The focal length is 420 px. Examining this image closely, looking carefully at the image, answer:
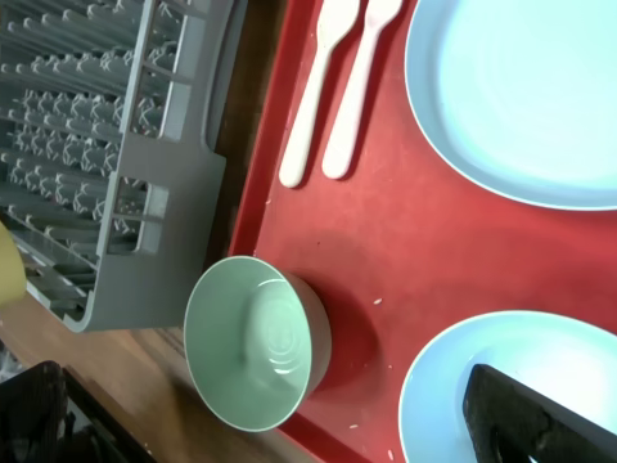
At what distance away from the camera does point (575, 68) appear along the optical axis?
22.8cm

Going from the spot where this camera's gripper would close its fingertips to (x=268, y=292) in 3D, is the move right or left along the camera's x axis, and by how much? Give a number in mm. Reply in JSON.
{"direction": "left", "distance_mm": 22}

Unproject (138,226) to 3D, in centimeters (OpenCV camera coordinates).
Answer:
(-13.9, -0.4, 32.7)

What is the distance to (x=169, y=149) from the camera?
324 mm

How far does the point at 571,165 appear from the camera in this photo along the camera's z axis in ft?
0.739

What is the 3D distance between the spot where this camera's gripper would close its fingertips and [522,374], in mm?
184

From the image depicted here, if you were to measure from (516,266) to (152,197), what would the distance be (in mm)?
258

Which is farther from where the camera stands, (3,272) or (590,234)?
(3,272)

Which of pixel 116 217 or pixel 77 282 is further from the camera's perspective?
pixel 77 282

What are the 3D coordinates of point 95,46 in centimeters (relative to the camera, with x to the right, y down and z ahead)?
(-25.2, -21.9, 46.6)

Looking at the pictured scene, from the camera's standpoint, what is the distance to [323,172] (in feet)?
1.009

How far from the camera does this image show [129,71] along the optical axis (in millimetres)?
441

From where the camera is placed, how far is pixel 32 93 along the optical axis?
1.852ft

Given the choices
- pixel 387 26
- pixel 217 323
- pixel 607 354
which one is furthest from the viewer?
pixel 217 323

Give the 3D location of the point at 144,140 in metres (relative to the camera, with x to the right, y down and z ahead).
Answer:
(-0.125, -0.069, 0.306)

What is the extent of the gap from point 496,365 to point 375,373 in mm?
74

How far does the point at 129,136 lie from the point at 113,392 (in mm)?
307

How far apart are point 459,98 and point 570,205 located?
0.087 metres

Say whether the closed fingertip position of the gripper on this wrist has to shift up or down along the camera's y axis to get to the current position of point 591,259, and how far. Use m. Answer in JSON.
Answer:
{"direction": "up", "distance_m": 0.021}

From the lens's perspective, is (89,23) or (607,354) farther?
(89,23)

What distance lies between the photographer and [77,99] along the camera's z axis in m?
0.499

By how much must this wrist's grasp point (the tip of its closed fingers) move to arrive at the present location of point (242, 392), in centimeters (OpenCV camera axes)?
(-4.1, 8.9, 22.1)

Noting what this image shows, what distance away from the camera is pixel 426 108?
262mm

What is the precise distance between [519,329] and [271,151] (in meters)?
0.211

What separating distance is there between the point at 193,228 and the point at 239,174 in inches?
2.48

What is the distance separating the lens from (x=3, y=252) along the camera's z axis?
281 millimetres

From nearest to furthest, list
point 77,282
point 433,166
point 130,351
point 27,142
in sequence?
point 433,166, point 77,282, point 130,351, point 27,142
